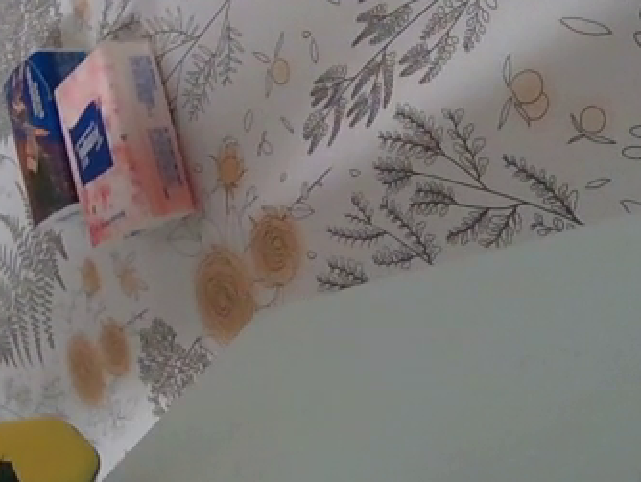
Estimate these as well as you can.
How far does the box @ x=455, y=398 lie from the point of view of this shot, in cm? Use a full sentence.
Seen from the camera, the box @ x=455, y=398 lies at a depth of 12.4 centimeters.
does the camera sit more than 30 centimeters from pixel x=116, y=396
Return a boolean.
True
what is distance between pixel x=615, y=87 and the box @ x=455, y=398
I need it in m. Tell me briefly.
Straight-line distance, pixel x=615, y=87 to the box @ x=455, y=398: 0.096 meters.
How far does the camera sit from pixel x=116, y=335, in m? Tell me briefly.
The distance from the camera to pixel x=116, y=335 is 0.384 meters.
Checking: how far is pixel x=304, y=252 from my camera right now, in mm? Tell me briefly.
The camera is separated from pixel x=304, y=252 by 270 millimeters.
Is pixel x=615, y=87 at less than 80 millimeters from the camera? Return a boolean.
False
